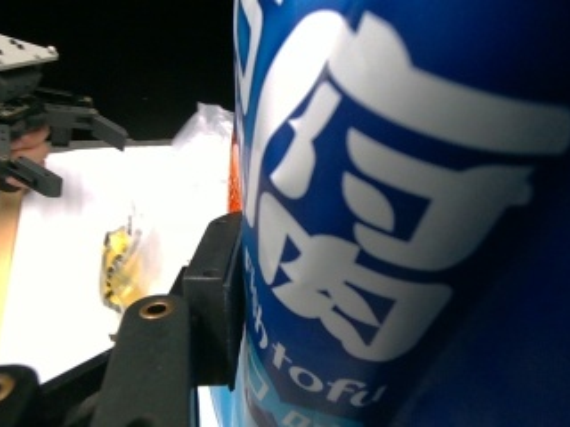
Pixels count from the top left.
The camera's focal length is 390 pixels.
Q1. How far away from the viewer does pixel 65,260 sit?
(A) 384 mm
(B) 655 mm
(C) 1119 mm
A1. A

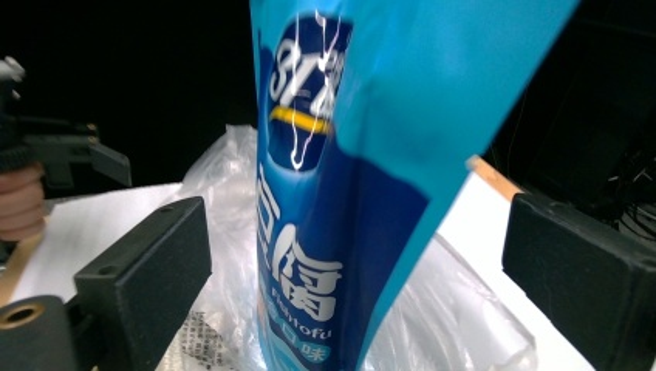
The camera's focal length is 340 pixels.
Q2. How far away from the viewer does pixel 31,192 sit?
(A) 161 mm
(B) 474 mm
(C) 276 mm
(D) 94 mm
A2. C

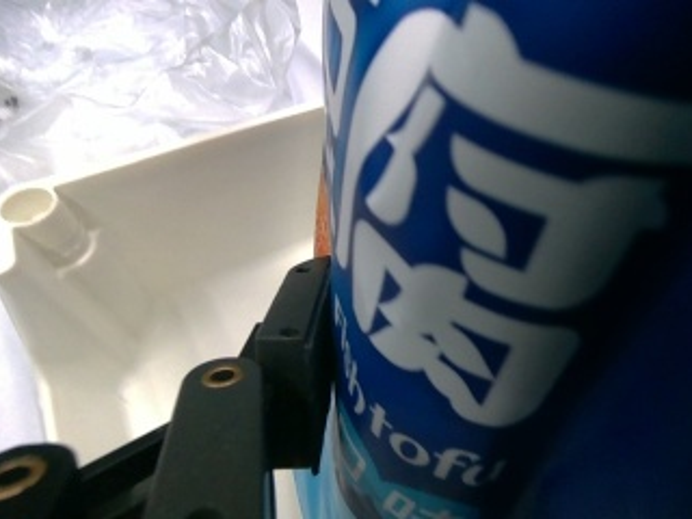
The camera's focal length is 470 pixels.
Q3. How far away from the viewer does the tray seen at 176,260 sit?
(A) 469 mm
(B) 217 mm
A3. B

